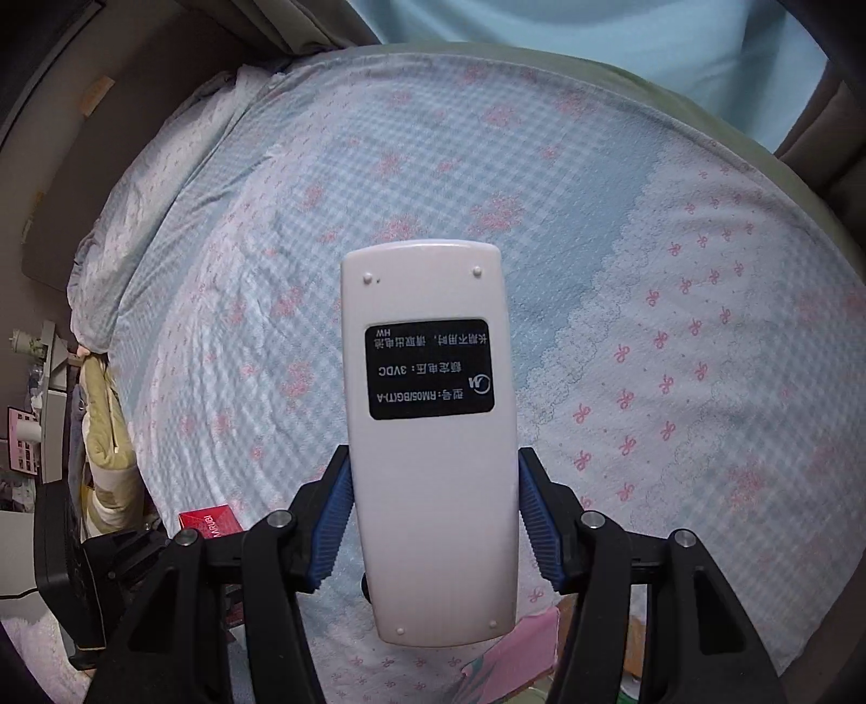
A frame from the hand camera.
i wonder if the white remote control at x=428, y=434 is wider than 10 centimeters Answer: nope
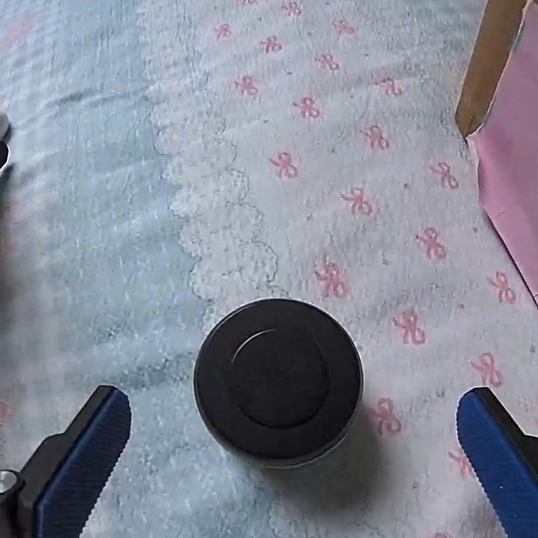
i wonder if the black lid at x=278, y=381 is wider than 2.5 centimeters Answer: yep
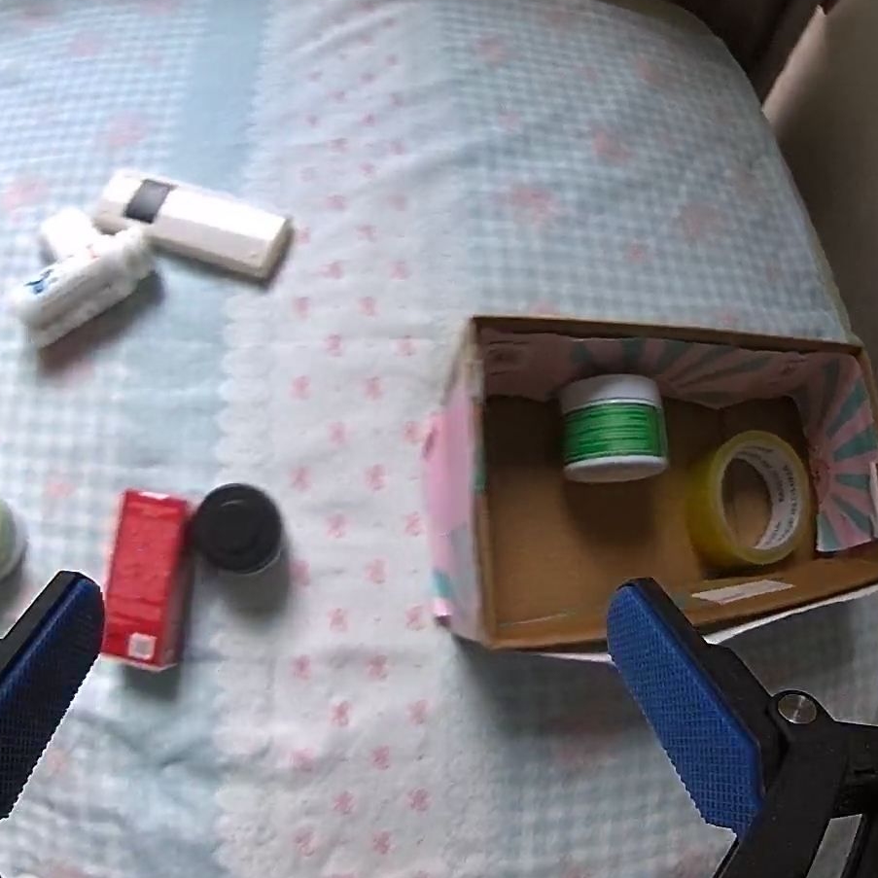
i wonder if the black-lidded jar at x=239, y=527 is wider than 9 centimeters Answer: nope
